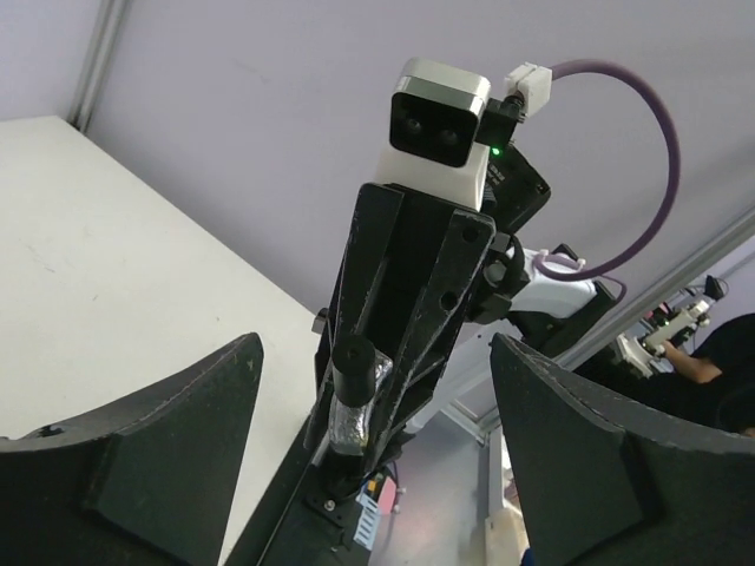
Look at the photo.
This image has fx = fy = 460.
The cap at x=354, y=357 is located 8 millimeters from the end effector's fingertips.
